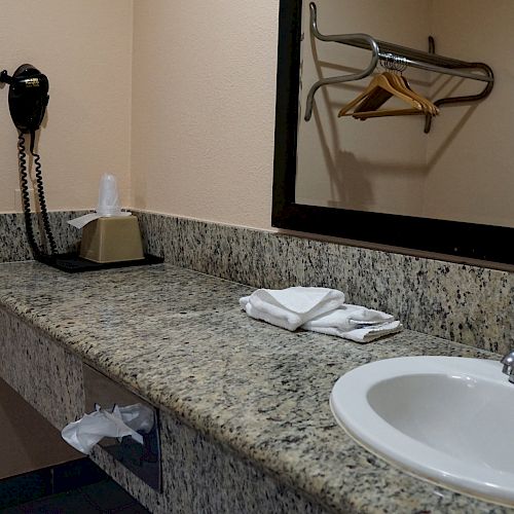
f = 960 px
Q1. Depth-wise, which is further back, the hair dryer coiled cord at pixel column 26, row 194 or the white washcloth at pixel column 291, row 304?
A1. the hair dryer coiled cord

Q2. How far are the hair dryer coiled cord at pixel column 26, row 194 and the beige tissue box at pixel column 112, row 240 from each other?
A2. About 0.24 metres apart.

Q3. Can you see whether the spot at pixel column 251, row 357 or the spot at pixel column 63, row 170 is farther from the camera?
A3. The spot at pixel column 63, row 170, I'd say.

Q4. dist the white washcloth at pixel column 291, row 304 to the spot at pixel column 63, row 170?
A4. About 0.86 metres, straight-line.

Q5. how far away is the beige tissue box from the camera in this shot
A5. That's 2.27 metres.

Q6. Work out how far the black plastic tray is from the camera's viewpoint.
A6. That's 2.20 metres.

Q7. Find the distance between the spot at pixel column 101, row 52 and the camera.
A7. The spot at pixel column 101, row 52 sits about 2.38 metres away.

Q8. please estimate depth for the spot at pixel column 291, row 211
A8. Around 1.97 metres.

